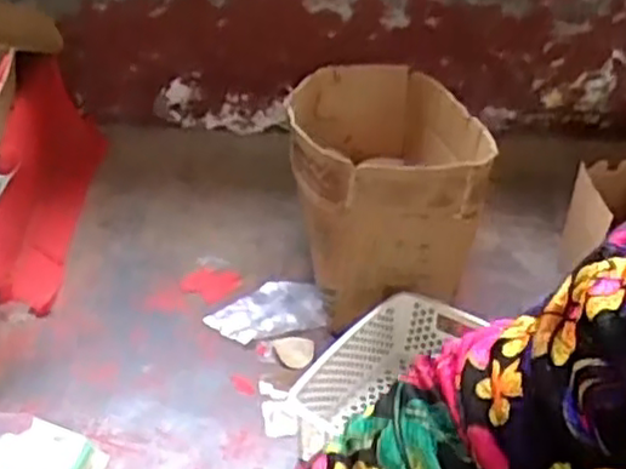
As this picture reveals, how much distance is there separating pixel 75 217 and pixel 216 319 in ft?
1.318

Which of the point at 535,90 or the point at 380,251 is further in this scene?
the point at 535,90

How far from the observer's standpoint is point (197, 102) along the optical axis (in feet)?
5.992

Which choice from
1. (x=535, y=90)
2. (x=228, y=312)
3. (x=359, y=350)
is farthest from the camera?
(x=535, y=90)

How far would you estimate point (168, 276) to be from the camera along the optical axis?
4.513ft

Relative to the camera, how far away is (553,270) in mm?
1443

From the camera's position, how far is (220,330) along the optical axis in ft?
4.040

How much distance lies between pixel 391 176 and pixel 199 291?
0.396 meters

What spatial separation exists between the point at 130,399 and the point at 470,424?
0.858 meters

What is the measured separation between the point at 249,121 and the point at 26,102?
0.564m

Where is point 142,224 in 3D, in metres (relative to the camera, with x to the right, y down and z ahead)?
(-0.318, -0.018, 1.497)

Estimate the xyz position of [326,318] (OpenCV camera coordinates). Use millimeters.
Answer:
(21, 130, 1265)

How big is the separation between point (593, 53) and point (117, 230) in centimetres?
110.4

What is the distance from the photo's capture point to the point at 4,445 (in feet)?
2.930

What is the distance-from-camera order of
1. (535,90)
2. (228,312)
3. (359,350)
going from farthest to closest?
1. (535,90)
2. (228,312)
3. (359,350)

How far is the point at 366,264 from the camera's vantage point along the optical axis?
4.053 ft

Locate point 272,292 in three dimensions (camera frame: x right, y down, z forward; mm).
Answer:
(-65, 93, 1302)

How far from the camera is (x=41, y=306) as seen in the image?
1.234 m

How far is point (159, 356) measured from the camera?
114.0 centimetres

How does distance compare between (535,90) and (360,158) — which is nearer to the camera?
(360,158)

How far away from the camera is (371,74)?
4.509 feet

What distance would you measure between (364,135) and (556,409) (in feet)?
4.153

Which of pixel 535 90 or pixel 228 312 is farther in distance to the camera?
pixel 535 90
